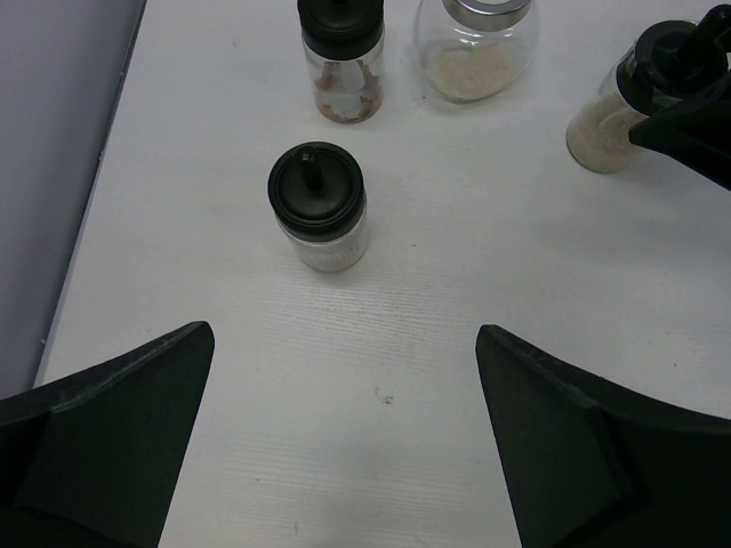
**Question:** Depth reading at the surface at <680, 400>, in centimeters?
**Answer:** 34.7

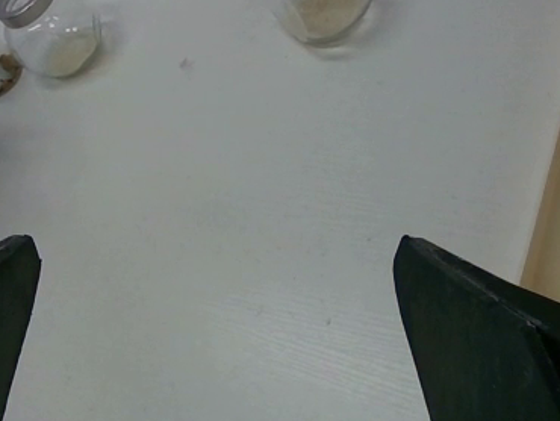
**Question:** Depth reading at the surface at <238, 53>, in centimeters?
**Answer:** 57.6

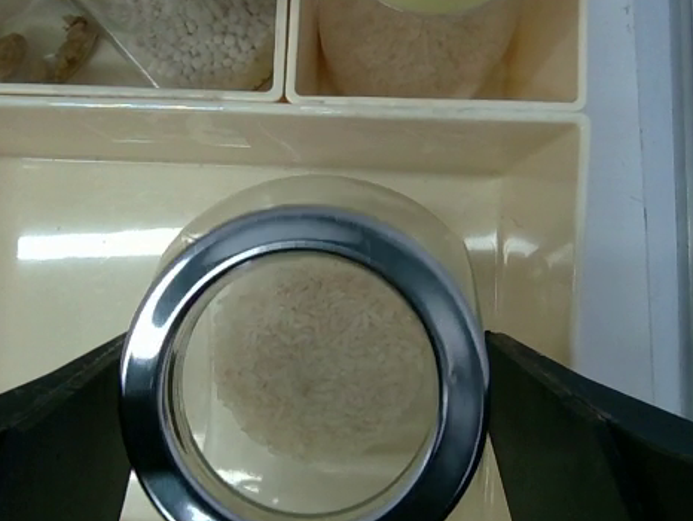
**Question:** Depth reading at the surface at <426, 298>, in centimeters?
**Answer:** 11.3

